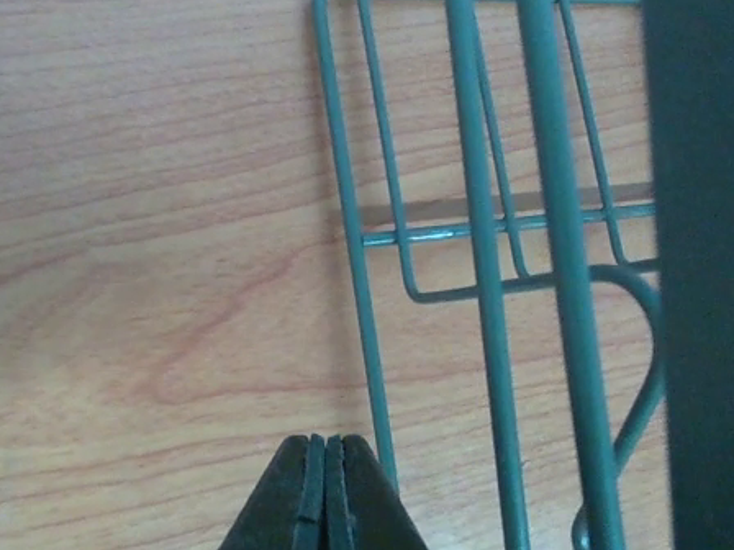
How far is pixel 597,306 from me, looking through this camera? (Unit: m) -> 0.175
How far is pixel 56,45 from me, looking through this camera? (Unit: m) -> 0.129
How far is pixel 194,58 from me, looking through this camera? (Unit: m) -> 0.140
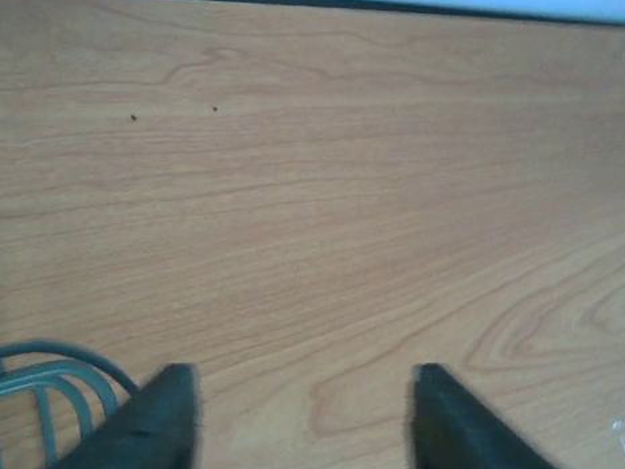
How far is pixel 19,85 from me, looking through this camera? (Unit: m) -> 0.205
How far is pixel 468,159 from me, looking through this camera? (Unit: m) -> 0.305
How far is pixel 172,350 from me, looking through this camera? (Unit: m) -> 0.217
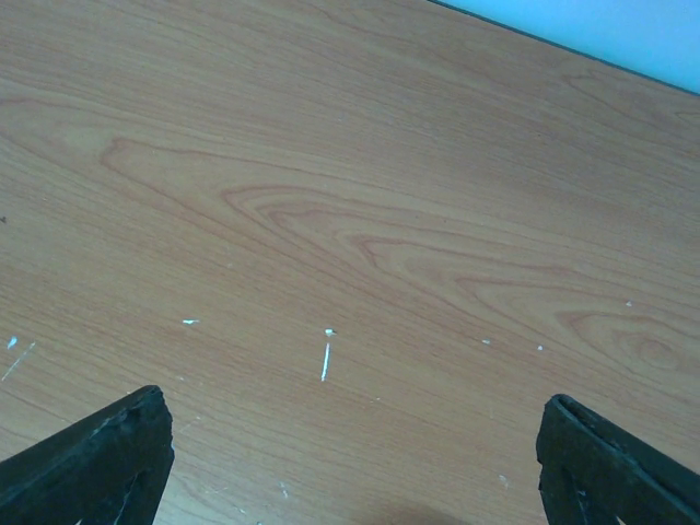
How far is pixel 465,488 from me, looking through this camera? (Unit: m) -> 0.263
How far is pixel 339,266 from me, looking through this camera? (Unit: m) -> 0.286
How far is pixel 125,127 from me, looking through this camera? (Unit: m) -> 0.301
